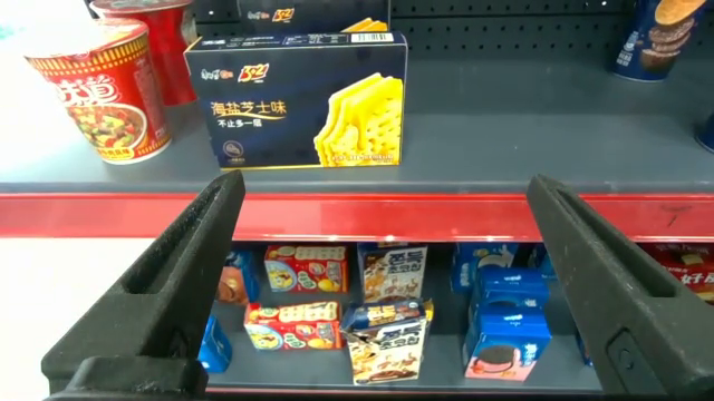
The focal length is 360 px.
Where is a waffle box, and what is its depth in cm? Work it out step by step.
Position in the image: (301, 93)
Endpoints: (200, 103), (403, 98)
Size in the image = sqrt((403 - 200)^2 + (103 - 98)^2) = 203 px
Real size: about 15.7 cm
Depth = focal length * real size / size in the image = 360 * 15.7 / 203 = 27.8 cm
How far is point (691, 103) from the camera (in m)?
0.40
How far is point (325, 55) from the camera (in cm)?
25.6
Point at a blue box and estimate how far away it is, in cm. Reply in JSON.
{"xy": [507, 341], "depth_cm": 50.2}
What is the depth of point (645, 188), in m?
0.30
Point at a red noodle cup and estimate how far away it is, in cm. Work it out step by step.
Position in the image: (97, 70)
Endpoints: (70, 116), (152, 70)
Size in the image = sqrt((152 - 70)^2 + (116 - 70)^2) = 94 px
Real size: about 7.8 cm
Depth = focal length * real size / size in the image = 360 * 7.8 / 94 = 29.9 cm
